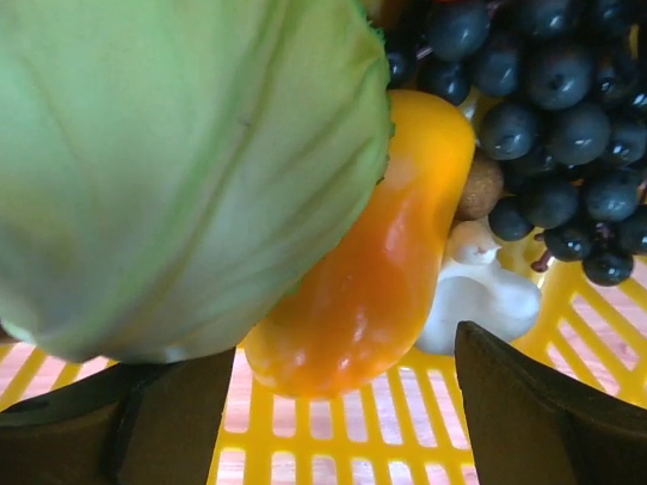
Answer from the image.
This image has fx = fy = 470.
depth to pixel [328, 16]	8cm
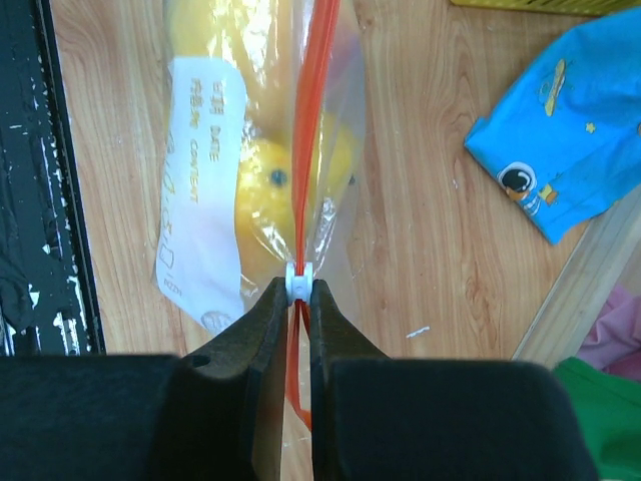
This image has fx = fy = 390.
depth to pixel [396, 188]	39cm
